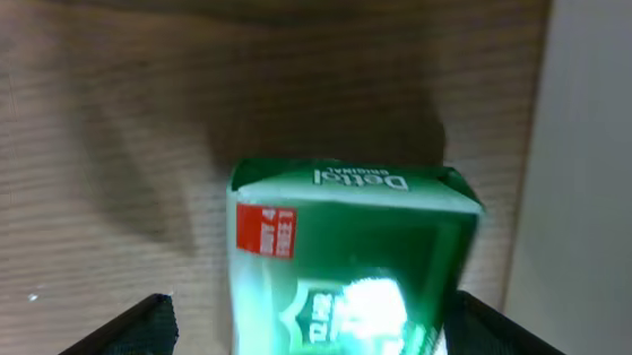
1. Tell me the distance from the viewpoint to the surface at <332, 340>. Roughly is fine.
approximately 9 centimetres
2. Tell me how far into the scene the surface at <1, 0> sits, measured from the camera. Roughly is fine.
approximately 8 centimetres
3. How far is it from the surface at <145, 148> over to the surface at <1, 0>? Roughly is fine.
approximately 4 centimetres
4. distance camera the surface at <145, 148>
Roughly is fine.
approximately 10 centimetres
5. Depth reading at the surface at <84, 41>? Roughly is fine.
approximately 8 centimetres
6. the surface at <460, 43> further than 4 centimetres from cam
yes
